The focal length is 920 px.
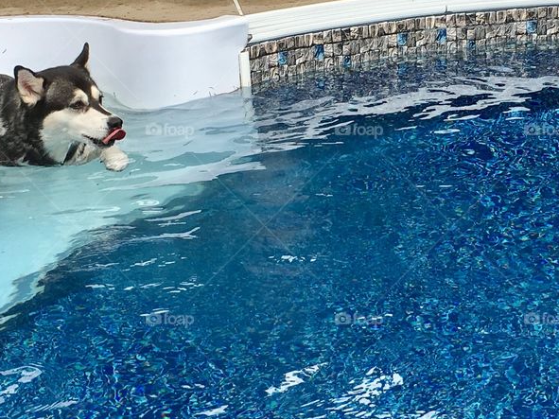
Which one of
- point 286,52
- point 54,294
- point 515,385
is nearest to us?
point 515,385

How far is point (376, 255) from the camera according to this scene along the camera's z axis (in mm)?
5096

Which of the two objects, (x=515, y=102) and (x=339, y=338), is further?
(x=515, y=102)

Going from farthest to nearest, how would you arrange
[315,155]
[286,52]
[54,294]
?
[286,52]
[315,155]
[54,294]

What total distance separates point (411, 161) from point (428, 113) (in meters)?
0.81

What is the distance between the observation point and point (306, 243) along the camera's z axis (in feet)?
17.3

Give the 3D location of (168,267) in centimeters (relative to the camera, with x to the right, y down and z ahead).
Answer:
(-61, 32, 516)

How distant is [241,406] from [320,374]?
15.5 inches

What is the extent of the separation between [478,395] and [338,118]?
10.8 feet

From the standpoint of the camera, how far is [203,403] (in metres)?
4.05

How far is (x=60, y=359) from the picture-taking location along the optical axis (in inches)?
174

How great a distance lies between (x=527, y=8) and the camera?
8.05 meters

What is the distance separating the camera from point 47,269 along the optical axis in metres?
5.23

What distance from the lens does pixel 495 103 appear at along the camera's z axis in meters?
6.99

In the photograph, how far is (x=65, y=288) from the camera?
5.03m

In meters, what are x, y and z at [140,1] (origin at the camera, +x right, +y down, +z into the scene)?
(-1.26, -1.89, 8.45)

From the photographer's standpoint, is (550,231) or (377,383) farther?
(550,231)

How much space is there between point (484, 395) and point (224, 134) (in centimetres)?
337

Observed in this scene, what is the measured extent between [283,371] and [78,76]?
2326 mm

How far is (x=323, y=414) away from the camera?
392 centimetres

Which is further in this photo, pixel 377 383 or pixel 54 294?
pixel 54 294

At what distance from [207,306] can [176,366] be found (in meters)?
0.52

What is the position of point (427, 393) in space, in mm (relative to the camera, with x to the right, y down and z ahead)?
(641, 801, 3990)
